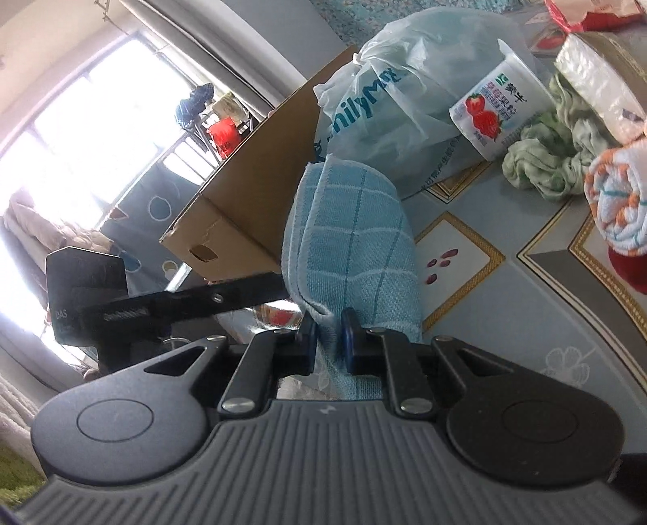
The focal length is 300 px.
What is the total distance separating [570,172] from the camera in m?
0.115

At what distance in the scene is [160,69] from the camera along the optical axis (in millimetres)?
2554

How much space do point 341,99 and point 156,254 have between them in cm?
250.2

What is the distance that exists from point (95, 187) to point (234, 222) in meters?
2.938

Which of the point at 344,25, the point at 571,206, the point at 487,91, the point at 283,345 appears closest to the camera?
the point at 283,345

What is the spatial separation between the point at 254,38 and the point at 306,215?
1.899 meters

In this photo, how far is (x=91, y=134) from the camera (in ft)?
7.193

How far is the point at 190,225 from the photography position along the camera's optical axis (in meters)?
0.324

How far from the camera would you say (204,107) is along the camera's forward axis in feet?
7.728

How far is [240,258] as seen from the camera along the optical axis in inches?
13.21

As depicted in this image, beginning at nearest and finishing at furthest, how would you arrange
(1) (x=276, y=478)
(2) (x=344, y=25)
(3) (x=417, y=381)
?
(1) (x=276, y=478) → (3) (x=417, y=381) → (2) (x=344, y=25)

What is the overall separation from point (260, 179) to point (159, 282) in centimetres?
241.5

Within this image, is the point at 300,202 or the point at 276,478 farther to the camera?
the point at 300,202

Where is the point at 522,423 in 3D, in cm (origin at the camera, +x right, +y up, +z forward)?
(4.0, -3.6, 4.5)

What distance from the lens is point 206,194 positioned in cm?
27.1

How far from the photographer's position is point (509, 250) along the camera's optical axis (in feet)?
0.457

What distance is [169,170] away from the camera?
2.502 metres

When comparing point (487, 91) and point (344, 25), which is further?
point (344, 25)

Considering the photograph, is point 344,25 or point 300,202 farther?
point 344,25

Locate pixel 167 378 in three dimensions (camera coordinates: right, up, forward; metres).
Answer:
(-0.038, -0.031, 0.061)

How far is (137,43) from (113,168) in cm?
161.0

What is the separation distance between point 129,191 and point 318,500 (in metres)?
2.855

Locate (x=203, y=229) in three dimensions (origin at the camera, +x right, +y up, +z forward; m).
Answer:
(-0.136, 0.024, 0.319)
